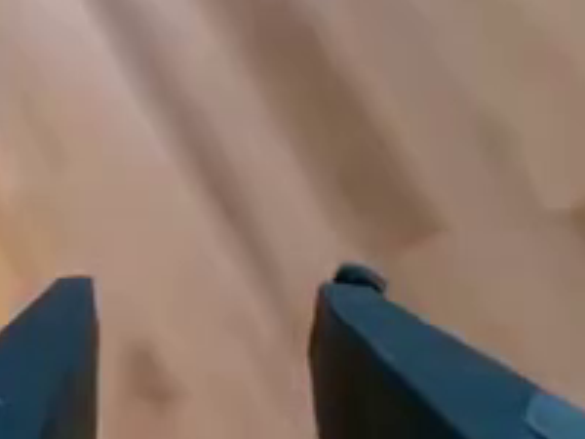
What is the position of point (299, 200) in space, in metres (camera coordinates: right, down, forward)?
(0.001, -0.009, 0.453)

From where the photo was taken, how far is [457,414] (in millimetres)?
77

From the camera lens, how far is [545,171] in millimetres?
449

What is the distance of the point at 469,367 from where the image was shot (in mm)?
86

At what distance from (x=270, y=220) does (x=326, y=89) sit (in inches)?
2.68

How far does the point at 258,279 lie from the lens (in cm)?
44.9

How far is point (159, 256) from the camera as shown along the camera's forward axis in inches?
17.78

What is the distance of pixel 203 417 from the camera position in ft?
1.450

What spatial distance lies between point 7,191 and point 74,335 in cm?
39.2

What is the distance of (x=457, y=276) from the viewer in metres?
0.446

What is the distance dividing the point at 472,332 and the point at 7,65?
257 millimetres

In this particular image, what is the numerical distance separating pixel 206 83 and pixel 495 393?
39.3cm

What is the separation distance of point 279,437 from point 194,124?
0.493ft

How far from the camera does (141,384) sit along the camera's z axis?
1.458 feet

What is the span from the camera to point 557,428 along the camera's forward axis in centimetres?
7.6

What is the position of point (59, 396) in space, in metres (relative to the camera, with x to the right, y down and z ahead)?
(-0.019, 0.014, 0.074)

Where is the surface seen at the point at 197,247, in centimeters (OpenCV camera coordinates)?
(-4.6, 1.3, 45.2)
